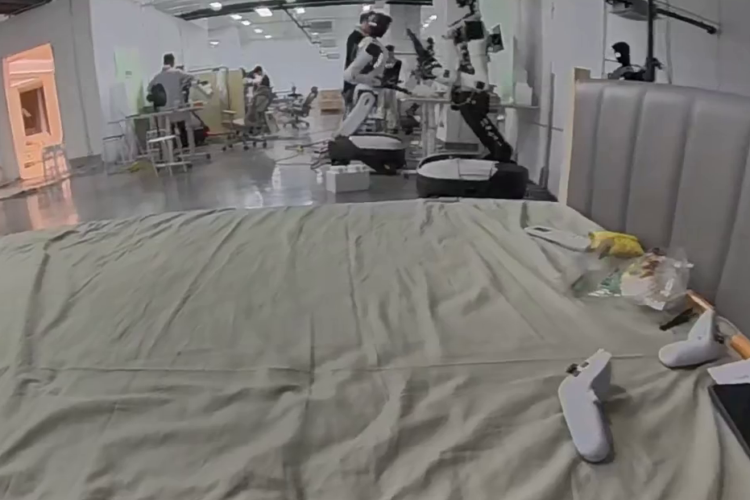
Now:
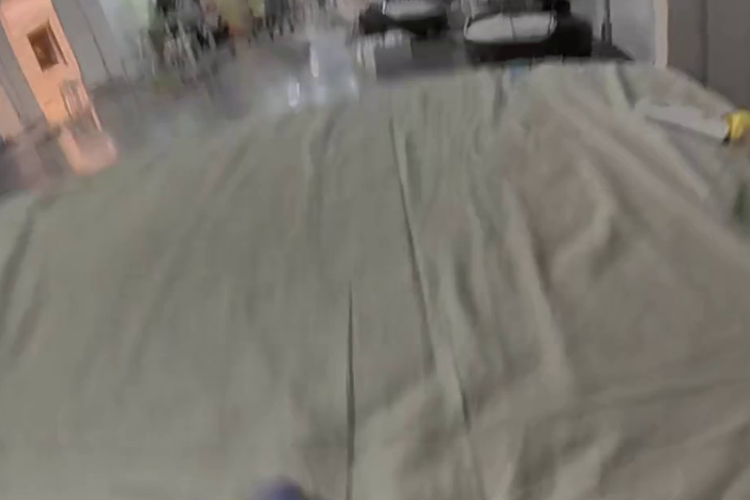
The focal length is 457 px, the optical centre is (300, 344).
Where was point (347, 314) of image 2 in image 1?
[311, 320]
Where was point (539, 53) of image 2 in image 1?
[477, 192]
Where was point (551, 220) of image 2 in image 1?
[444, 287]
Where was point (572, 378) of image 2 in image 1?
[441, 353]
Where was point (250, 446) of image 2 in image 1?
[251, 372]
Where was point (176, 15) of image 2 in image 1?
[163, 107]
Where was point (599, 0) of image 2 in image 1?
[541, 148]
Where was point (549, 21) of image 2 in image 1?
[492, 166]
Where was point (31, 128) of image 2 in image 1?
[5, 185]
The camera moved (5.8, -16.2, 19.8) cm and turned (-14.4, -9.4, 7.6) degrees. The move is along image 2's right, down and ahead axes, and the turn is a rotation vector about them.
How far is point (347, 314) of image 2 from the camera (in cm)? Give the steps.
Match in image 1: (311, 320)
Lens distortion: small
Without the rotation = (311, 320) rotated by (14.4, 9.4, -7.6) degrees = (378, 193)
Disparity in y = 193 - 314 = -121 px
Pixels from centre = 193 - 344 = -151 px
Depth = (focal length · move down - pixels from centre · move ahead) / disparity = (457 · (-16.2) - (-151) · 19.8) / (-121) = (-7403.4 - (-2989.8)) / (-121) = -4413.6 / (-121) = 36.5 cm
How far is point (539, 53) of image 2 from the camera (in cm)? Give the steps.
Match in image 1: (477, 192)
Lens distortion: too large to triangulate
Depth ≈ 181.8 cm
